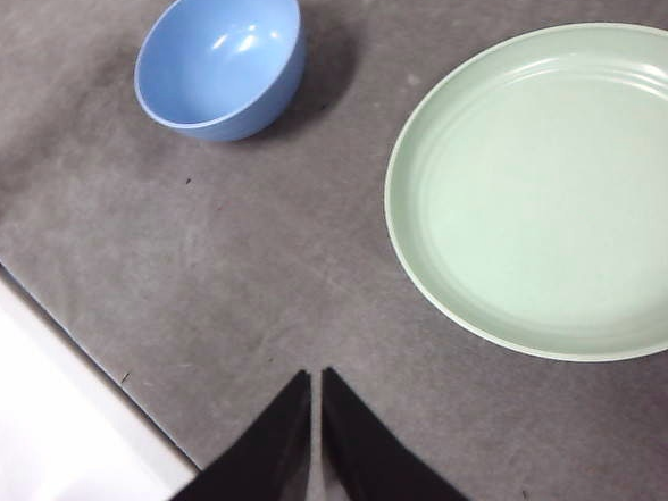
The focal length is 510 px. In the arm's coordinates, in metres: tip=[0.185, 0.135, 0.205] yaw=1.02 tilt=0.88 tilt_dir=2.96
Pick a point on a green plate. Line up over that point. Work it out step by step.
Green plate: at (527, 178)
Where the gripper would land: (448, 450)
Error right in the image: about 0.064 m
Error up in the image: about 0.152 m
Image right, in the arm's axes = (cos(yaw), sin(yaw)) = (cos(1.02), sin(1.02)) = (0.523, 0.852)
Image up, in the arm's axes = (-sin(yaw), cos(yaw)) = (-0.852, 0.523)
Move = error right * image right + error up * image up = 0.064 * (0.523, 0.852) + 0.152 * (-0.852, 0.523) = (-0.096, 0.134) m
New position = tip + move = (0.185, 0.135) + (-0.096, 0.134) = (0.089, 0.269) m
Length of the move = sqrt((-0.096)^2 + 0.134^2) = 0.165 m
Lined up before moving (within 0.02 m)? 0.165 >= 0.02, so no
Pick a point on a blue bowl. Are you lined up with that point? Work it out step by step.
Blue bowl: at (219, 65)
Where the gripper would land: (448, 450)
Error right in the image: about -0.153 m
Error up in the image: about 0.304 m
Image right, in the arm's axes = (cos(yaw), sin(yaw)) = (cos(1.02), sin(1.02)) = (0.523, 0.852)
Image up, in the arm's axes = (-sin(yaw), cos(yaw)) = (-0.852, 0.523)
Move = error right * image right + error up * image up = -0.153 * (0.523, 0.852) + 0.304 * (-0.852, 0.523) = (-0.339, 0.029) m
New position = tip + move = (0.185, 0.135) + (-0.339, 0.029) = (-0.154, 0.164) m
Length of the move = sqrt((-0.339)^2 + 0.029^2) = 0.340 m
Lined up (within 0.02 m)? 0.340 >= 0.02, so no
